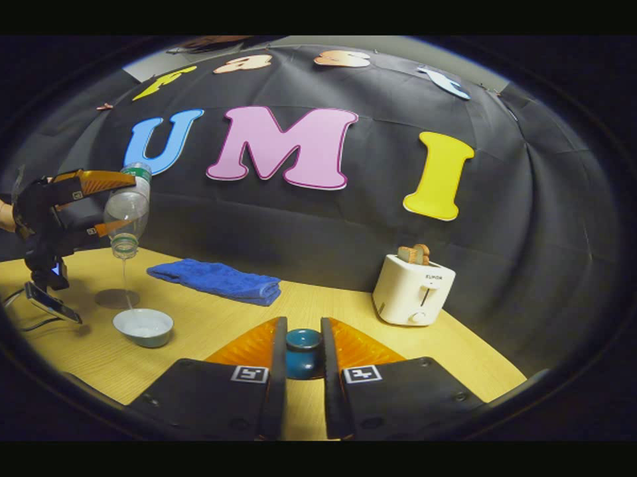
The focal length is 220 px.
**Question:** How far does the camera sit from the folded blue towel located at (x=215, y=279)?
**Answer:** Along the camera's viewing axis, the folded blue towel located at (x=215, y=279) is 18.7 in out.

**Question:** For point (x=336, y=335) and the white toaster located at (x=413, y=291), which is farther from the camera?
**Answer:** Seen from the camera, of point (x=336, y=335) and the white toaster located at (x=413, y=291) the further one is the white toaster located at (x=413, y=291).

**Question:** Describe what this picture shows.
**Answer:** A gripper with orange fingers faces a wooden table with kitchen items on it, while another gripper on the left tips a clear bottle over a bowl, in front of a black cloth with colourful letters.

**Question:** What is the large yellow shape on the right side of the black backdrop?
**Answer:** It is a cut-out of the letter I.

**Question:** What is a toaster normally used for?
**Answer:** It is used for browning slices of bread with heat.

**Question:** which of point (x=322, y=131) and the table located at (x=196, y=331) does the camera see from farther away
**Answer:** For point (x=322, y=131) versus the table located at (x=196, y=331), the deeper object is point (x=322, y=131).

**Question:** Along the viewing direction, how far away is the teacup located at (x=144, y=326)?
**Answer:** The distance between the camera and the teacup located at (x=144, y=326) comes out to 7.8 in.

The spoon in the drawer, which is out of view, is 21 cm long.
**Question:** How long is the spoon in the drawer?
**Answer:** 21 cm

